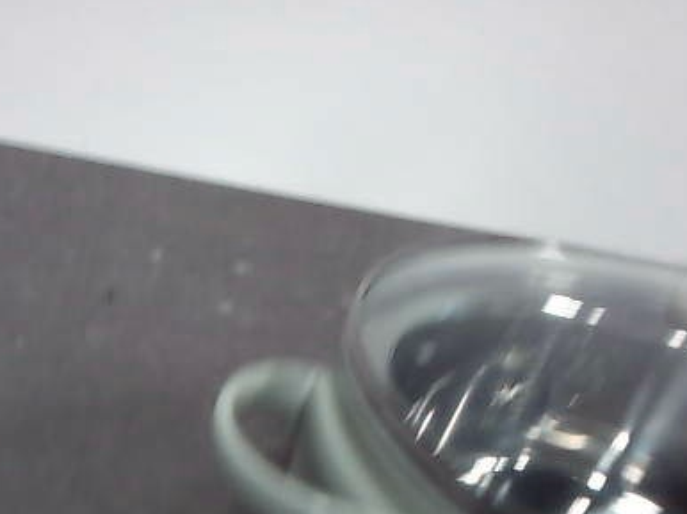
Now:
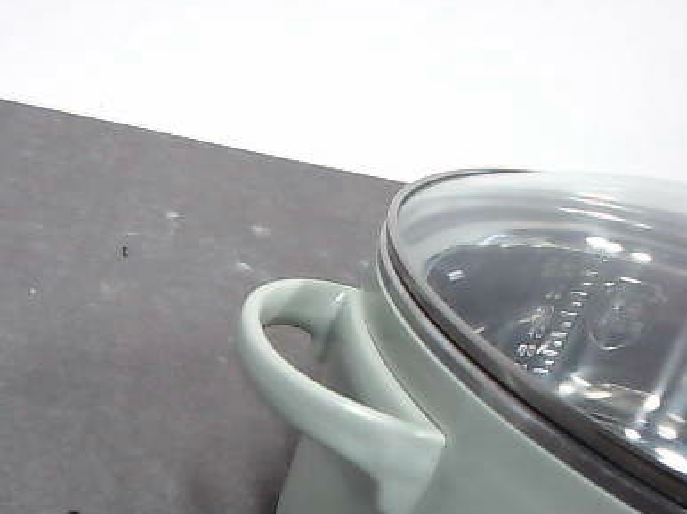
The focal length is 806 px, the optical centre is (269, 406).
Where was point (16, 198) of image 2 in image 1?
[3, 244]
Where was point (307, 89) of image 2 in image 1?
[286, 126]
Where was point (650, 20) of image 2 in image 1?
[618, 54]
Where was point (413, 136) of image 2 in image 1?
[391, 168]
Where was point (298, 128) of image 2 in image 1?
[278, 163]
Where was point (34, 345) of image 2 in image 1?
[22, 396]
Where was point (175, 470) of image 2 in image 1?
out of view
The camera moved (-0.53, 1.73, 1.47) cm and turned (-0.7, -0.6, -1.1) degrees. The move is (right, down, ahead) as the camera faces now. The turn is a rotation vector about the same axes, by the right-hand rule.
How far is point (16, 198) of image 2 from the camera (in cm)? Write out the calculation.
Same point in image 1: (3, 244)
Lens distortion: small
Without the rotation = (3, 244) rotated by (0.7, 0.6, 1.1) degrees = (15, 229)
Parallax in y = 229 - 198 = 31 px
Pixels from centre = 229 - 406 = -177 px
Depth = (focal length × move down - pixels from centre × move ahead) / parallax = (806 × 1.73 - (-177) × 1.47) / 31 = (1394.38 - (-260.19)) / 31 = 1654.57 / 31 = 53.4 cm
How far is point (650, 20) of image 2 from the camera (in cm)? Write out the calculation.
Same point in image 1: (618, 54)
Lens distortion: small
Without the rotation = (618, 54) rotated by (0.7, 0.6, 1.1) degrees = (637, 47)
Parallax in y = 47 - 20 = 27 px
Pixels from centre = 47 - 406 = -359 px
Depth = (focal length × move down - pixels from centre × move ahead) / parallax = (806 × 1.73 - (-359) × 1.47) / 27 = (1394.38 - (-527.73)) / 27 = 1922.11 / 27 = 71.2 cm
